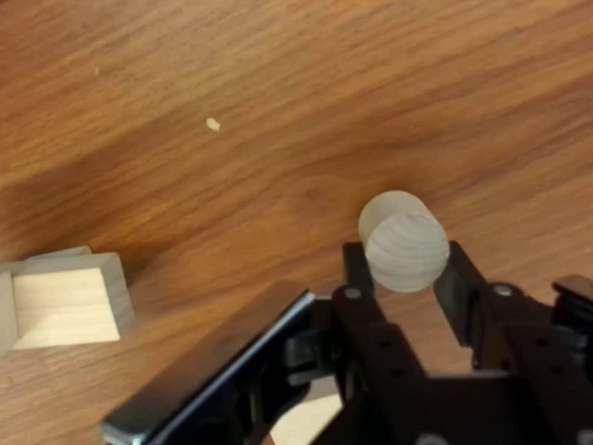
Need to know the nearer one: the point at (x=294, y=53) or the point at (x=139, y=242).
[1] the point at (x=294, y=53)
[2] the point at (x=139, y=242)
1
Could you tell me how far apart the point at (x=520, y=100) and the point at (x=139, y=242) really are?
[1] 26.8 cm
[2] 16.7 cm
2
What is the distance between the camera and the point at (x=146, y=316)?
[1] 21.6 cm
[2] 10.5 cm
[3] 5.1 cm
1
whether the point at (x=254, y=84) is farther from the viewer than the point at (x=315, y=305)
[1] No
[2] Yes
2
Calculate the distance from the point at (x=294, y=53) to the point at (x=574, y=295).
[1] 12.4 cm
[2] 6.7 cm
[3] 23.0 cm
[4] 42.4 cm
1
